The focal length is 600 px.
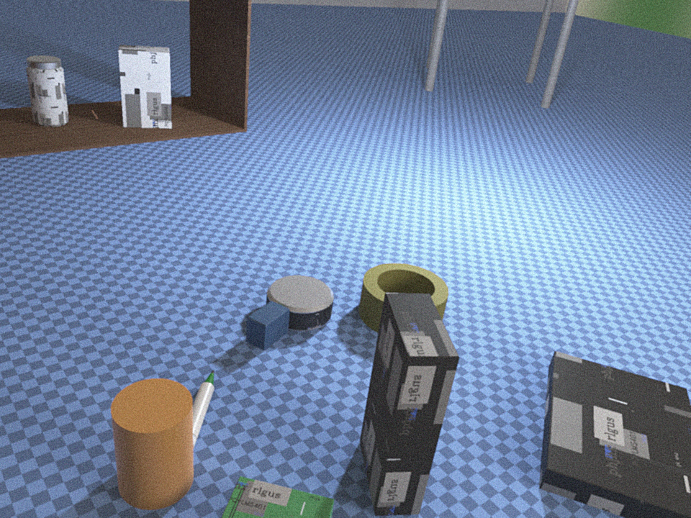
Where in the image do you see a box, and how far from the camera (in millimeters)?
(406, 401), 462 millimeters

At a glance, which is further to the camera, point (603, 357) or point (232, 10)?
point (232, 10)

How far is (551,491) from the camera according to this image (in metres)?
0.569

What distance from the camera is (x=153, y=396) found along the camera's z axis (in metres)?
0.498

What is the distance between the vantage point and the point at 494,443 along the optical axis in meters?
0.618

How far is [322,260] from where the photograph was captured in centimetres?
91.0

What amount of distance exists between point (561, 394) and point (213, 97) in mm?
1135

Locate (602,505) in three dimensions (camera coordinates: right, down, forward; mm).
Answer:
(236, 227, 556)

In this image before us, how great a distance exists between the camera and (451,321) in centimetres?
80.5

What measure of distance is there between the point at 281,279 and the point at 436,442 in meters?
0.355

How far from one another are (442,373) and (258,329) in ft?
0.980

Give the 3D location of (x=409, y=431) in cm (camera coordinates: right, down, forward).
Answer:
(5.1, 13.7, 47.8)

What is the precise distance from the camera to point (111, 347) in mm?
681

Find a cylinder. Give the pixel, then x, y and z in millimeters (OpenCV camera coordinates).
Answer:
(153,442), at (-149, 143, 470)

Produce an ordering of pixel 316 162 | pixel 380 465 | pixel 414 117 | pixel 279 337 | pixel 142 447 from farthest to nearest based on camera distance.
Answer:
pixel 414 117 → pixel 316 162 → pixel 279 337 → pixel 380 465 → pixel 142 447

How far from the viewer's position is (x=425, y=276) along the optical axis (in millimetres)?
806

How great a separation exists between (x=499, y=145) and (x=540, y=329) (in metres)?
0.823

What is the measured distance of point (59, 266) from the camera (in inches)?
32.06
